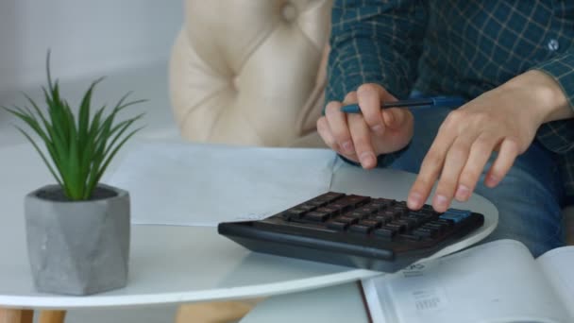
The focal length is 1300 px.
How much distance lies between the gray concrete pot at x=77, y=241 and the black calculator at x=356, y=231, point to point? [inches] 9 inches
Guess the length of the black calculator at x=356, y=231. [inches] 9 inches
How broad is the gray concrete pot at x=77, y=241? [inches] 4 inches
Which has more distance from the camera: the notebook page at x=218, y=180 or the gray concrete pot at x=77, y=241? the notebook page
depth check: the pen at x=413, y=103 vs the black calculator at x=356, y=231, which is farther the pen
